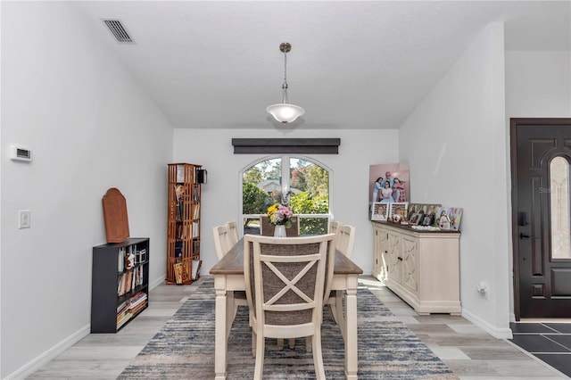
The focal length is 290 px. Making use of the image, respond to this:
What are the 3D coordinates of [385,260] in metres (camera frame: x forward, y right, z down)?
(4.34, 1.50, 1.05)

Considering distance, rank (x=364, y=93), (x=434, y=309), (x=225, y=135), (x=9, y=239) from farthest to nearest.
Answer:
(x=225, y=135) → (x=364, y=93) → (x=434, y=309) → (x=9, y=239)

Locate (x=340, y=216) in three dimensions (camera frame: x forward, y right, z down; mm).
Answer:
(5121, 969, 465)

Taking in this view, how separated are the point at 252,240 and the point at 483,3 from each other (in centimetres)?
271

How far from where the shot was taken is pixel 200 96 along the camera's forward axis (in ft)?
13.3

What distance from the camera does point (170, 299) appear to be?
3.65m

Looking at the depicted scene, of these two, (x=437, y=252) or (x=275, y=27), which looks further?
(x=437, y=252)

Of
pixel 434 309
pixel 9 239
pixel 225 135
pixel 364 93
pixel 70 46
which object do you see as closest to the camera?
pixel 9 239

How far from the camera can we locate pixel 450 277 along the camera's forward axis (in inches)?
124

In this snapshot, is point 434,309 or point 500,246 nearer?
point 500,246

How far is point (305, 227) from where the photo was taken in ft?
17.2

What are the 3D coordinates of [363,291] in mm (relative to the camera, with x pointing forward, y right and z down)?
(3965, 1067, 1384)

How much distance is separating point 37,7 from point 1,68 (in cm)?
63

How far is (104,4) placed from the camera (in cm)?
243

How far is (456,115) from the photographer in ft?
10.7

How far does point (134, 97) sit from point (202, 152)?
164 centimetres

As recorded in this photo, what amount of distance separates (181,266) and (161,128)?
7.04ft

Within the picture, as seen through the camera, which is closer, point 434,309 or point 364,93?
point 434,309

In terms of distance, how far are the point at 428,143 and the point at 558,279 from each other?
80.3 inches

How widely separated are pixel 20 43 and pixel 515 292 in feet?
15.5

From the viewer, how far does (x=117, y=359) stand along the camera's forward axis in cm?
221

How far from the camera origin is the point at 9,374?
186cm

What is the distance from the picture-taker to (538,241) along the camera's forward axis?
3.01 metres
